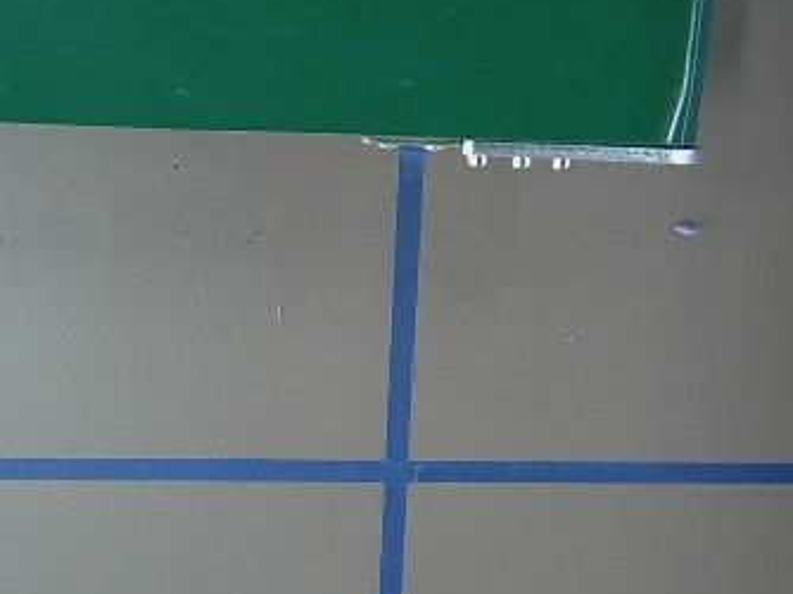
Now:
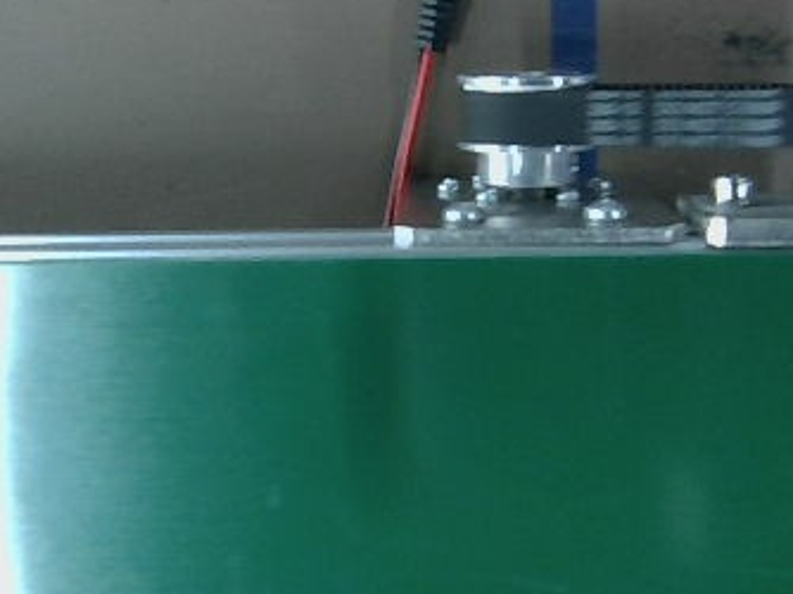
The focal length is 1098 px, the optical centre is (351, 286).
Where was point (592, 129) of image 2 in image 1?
out of view
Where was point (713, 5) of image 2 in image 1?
out of view
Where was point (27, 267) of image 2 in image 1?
out of view
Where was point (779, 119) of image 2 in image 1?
out of view
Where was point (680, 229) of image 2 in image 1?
out of view
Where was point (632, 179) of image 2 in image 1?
out of view
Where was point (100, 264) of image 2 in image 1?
out of view
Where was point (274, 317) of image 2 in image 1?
out of view
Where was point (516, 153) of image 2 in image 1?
out of view
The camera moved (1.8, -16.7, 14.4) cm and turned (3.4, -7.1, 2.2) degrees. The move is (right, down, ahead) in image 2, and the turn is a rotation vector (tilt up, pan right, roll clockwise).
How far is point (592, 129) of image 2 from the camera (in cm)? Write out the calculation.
Match in image 1: out of view, so can't triangulate
Estimated depth ≈ 20.1 cm
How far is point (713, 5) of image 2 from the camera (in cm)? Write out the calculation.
Match in image 1: out of view, so can't triangulate
Estimated depth ≈ 24.2 cm
